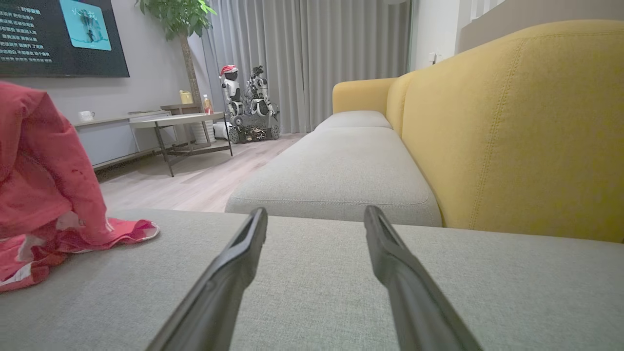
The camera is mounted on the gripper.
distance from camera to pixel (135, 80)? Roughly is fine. Depth: 100 inches.
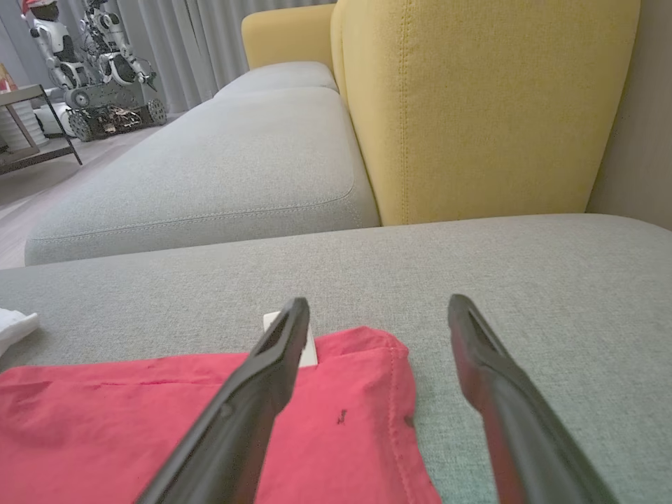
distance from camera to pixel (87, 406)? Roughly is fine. Depth: 7 inches.
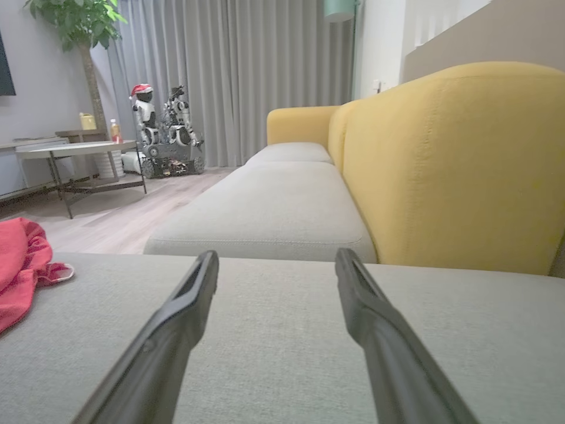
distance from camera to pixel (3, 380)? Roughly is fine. Depth: 9 inches.
